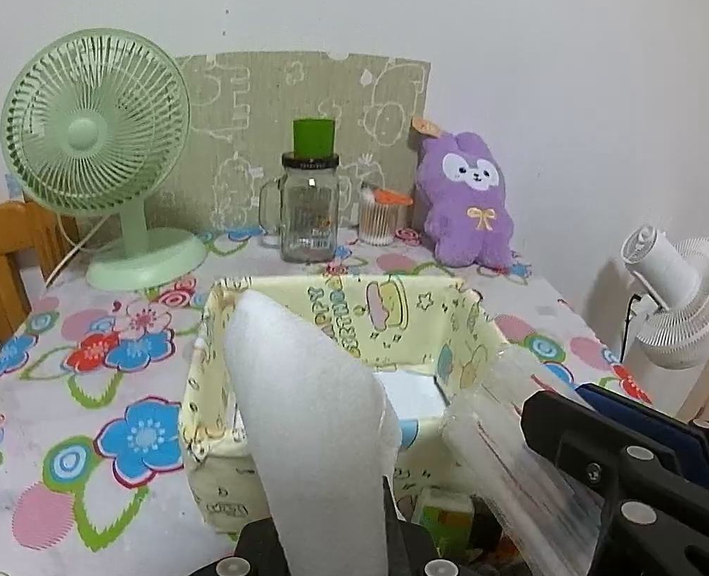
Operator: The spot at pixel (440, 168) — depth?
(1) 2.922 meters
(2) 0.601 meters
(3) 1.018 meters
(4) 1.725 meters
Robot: (2) 0.601 meters
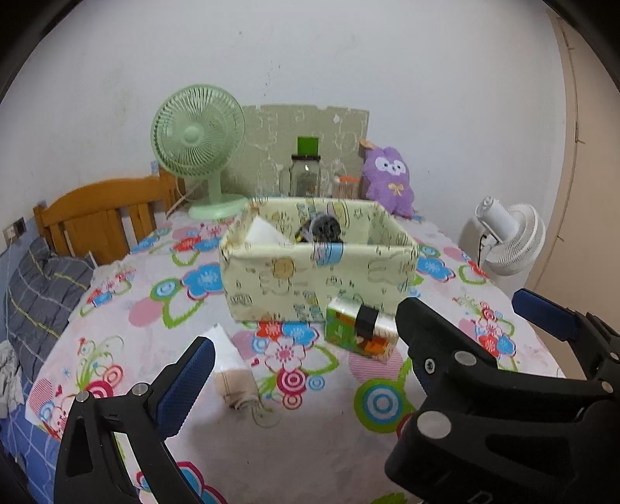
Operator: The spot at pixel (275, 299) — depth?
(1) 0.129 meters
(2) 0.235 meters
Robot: (2) 0.235 meters
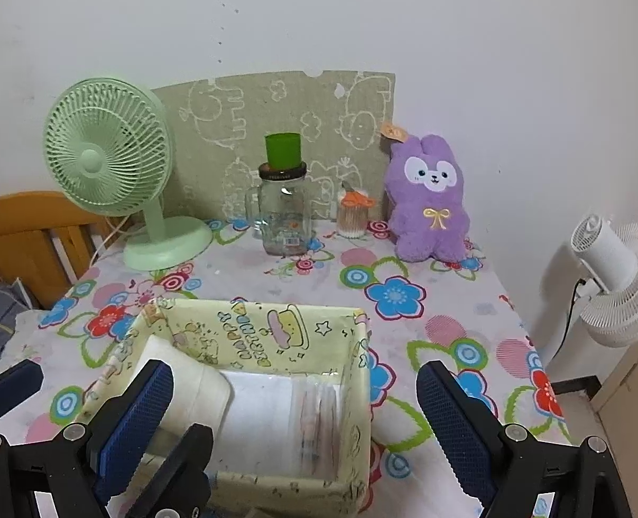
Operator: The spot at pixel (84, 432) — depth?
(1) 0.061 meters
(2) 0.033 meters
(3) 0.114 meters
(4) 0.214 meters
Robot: (1) 0.061 meters
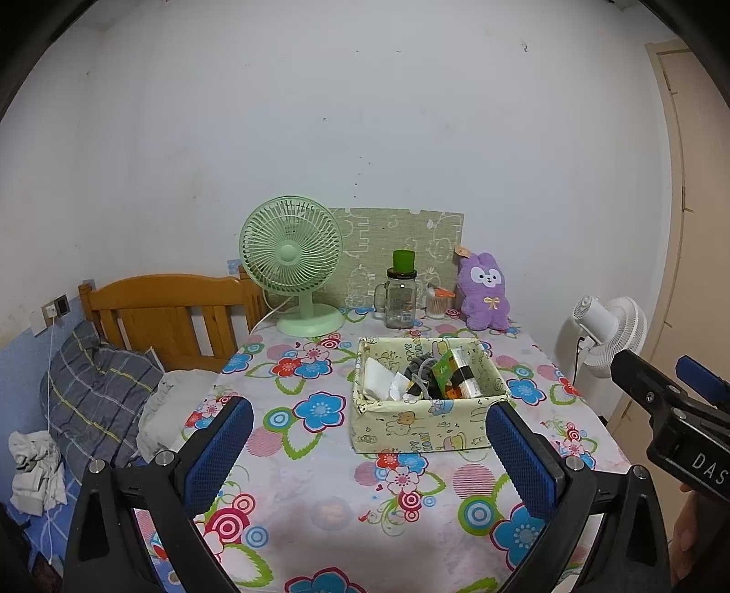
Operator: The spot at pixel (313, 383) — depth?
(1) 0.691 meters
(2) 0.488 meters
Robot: (2) 0.488 meters
